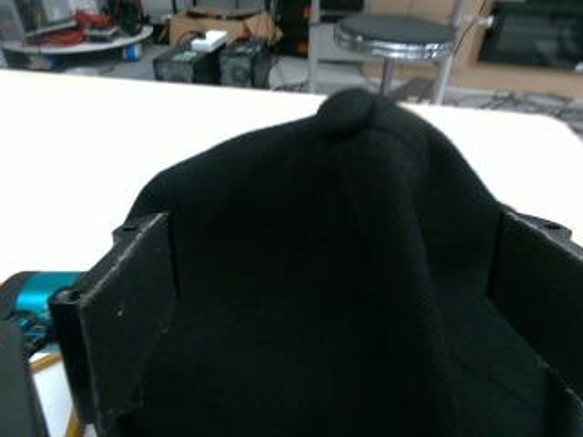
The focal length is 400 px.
- The surface at x=538, y=150 vs the surface at x=299, y=343: is the first one nearer the camera?
= No
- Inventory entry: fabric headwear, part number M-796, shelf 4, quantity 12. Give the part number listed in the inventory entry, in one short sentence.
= The part number is M-796.
- Going by depth from the camera, is the black cap at x=343, y=274 the nearer one relative to the surface at x=296, y=46?
= Yes
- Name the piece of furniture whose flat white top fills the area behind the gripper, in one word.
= Table
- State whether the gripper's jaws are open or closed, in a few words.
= The jaws are open.
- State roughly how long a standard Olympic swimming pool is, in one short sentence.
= An Olympic swimming pool is 50 metres long.
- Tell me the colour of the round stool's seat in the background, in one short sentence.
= The stool's seat is black.
